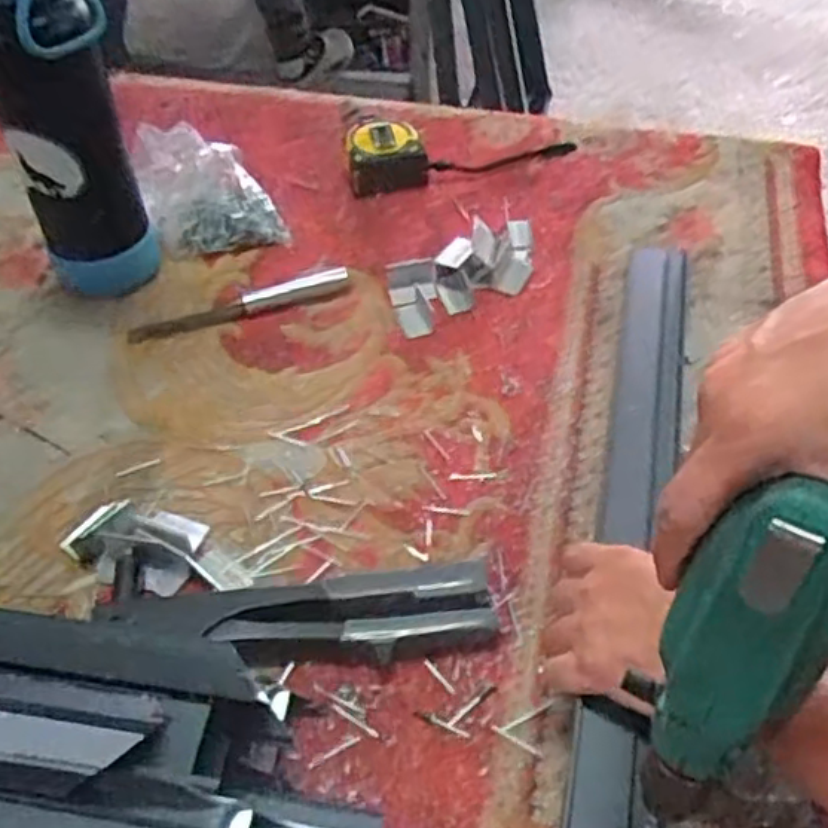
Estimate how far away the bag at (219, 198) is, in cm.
80.8
